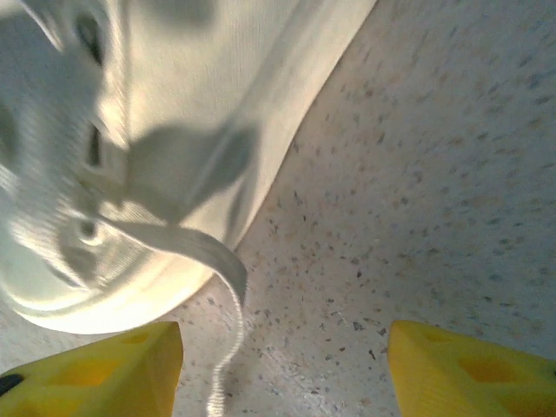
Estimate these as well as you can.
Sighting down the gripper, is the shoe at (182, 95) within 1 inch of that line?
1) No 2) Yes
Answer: 1) No
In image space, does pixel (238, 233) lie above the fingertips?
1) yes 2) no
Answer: 1) yes
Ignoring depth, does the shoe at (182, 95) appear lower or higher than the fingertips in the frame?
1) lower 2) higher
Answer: 2) higher
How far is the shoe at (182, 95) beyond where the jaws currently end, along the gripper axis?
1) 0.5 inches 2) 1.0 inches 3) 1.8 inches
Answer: 3) 1.8 inches
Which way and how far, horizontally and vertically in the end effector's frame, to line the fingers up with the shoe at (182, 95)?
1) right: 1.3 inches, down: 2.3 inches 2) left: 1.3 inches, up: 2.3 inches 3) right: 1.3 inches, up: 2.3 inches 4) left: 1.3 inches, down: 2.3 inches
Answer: 2) left: 1.3 inches, up: 2.3 inches
